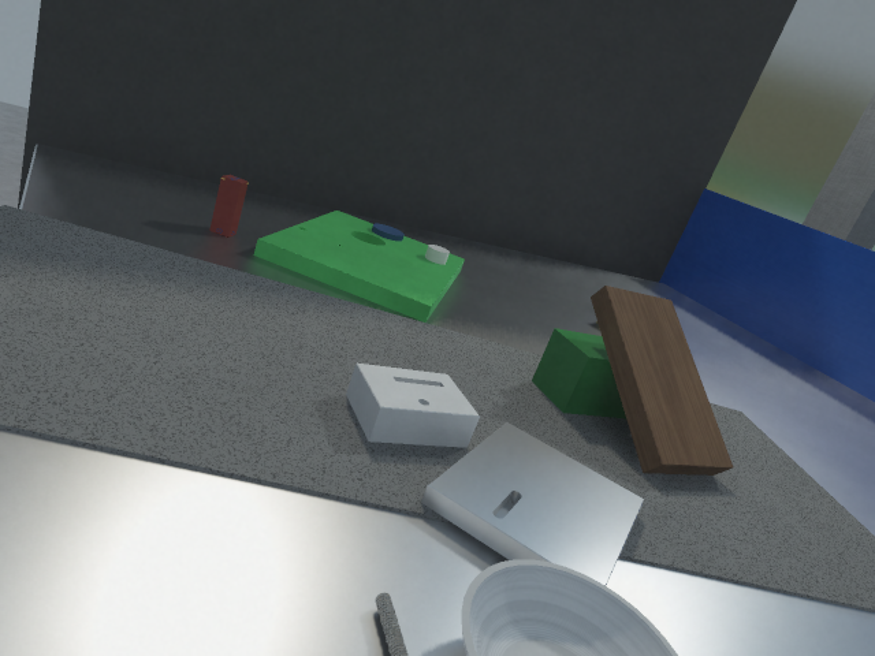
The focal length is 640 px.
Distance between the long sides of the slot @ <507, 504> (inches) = 0.2
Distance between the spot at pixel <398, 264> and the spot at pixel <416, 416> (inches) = 11.9
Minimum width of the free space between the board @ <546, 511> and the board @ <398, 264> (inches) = 6.8
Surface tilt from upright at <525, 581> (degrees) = 30
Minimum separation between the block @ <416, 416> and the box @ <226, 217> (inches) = 10.4
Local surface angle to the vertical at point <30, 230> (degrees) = 90
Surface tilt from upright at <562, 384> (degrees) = 0
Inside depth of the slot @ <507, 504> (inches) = 0.3
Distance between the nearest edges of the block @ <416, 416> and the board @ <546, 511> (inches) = 0.3
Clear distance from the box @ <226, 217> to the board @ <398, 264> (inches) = 1.3
